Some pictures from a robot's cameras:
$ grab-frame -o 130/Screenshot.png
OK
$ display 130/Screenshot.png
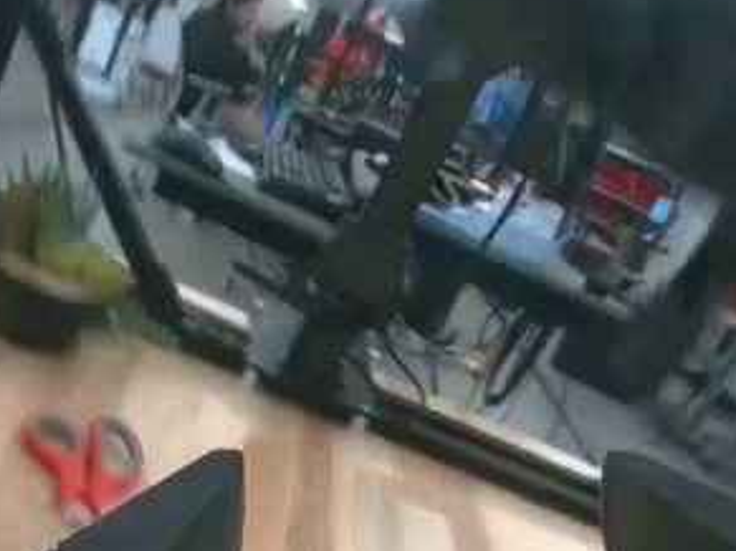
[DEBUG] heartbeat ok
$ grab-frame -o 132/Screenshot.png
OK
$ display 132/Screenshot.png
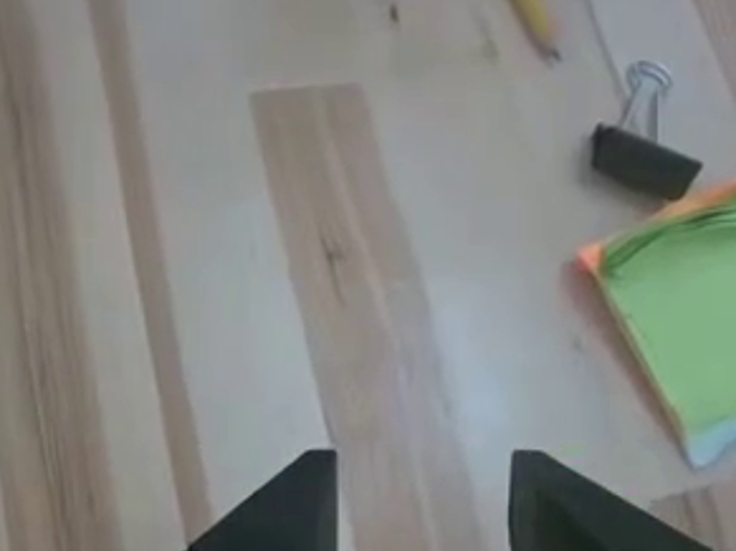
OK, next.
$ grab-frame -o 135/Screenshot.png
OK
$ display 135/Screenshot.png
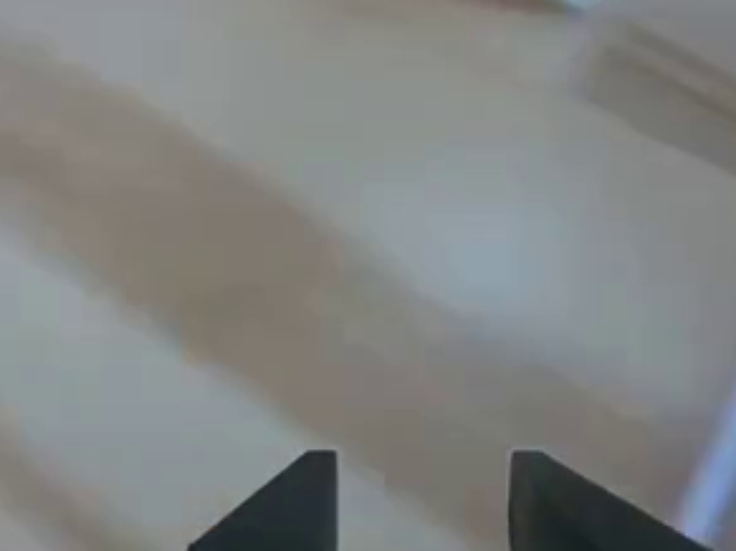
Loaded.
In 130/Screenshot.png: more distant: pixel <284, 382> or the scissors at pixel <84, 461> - Pixel <284, 382>
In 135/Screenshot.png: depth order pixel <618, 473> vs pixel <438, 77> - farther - Pixel <438, 77>
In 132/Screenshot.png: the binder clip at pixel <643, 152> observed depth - 275 millimetres
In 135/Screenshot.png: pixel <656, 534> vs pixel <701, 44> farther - Pixel <701, 44>
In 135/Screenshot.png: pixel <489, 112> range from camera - 184 millimetres
